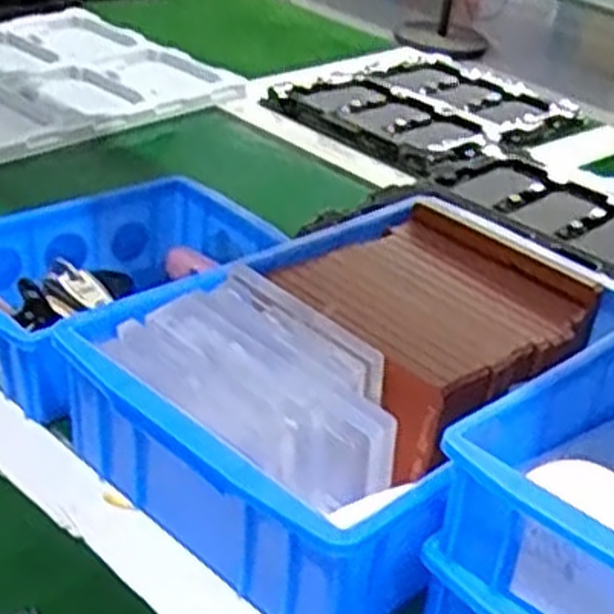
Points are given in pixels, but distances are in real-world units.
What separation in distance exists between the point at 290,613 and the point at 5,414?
230 millimetres

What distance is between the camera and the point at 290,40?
1.369 m

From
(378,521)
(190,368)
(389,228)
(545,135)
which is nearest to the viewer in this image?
(378,521)

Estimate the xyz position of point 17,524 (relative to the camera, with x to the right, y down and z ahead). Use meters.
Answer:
(-0.144, 0.108, 0.490)

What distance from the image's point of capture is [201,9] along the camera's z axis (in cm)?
136.2

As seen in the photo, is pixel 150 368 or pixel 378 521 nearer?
pixel 378 521

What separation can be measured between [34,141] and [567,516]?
698mm

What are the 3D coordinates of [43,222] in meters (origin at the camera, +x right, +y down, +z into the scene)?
(-0.169, -0.052, 0.660)

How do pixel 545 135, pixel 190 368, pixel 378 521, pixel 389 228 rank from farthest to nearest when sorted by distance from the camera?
1. pixel 545 135
2. pixel 389 228
3. pixel 190 368
4. pixel 378 521

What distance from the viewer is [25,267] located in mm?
671

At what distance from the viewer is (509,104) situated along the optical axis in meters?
1.105

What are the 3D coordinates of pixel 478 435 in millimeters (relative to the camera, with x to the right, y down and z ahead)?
(70, 53, 405)

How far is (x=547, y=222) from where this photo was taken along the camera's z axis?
0.835 metres

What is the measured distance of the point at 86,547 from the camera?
48.4cm

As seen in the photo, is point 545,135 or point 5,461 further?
point 545,135

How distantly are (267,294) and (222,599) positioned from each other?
17.3 cm

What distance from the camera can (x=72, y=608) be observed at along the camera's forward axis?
1.476ft

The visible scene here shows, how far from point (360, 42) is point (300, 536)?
3.575 ft

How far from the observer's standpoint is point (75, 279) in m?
0.652

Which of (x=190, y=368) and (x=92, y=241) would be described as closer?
(x=190, y=368)

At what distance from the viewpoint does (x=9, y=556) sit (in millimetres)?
469

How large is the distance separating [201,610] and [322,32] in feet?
3.463

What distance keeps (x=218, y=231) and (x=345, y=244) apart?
0.384ft
